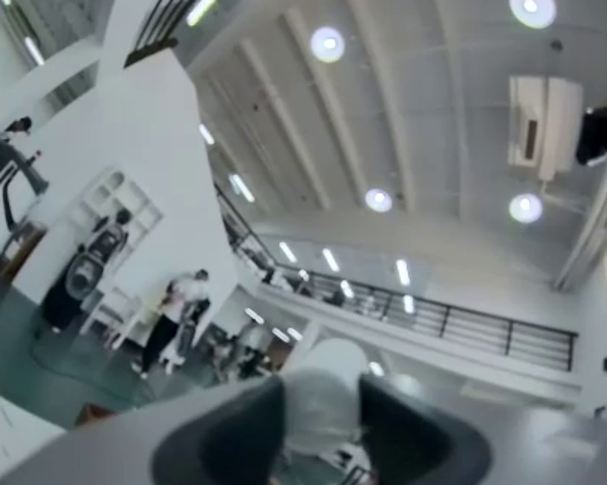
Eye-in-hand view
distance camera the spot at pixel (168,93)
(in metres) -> 2.930 metres.
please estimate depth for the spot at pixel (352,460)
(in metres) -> 2.697 metres.
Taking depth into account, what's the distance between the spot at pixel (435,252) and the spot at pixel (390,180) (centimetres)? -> 231.5 centimetres.
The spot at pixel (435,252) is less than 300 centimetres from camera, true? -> No.
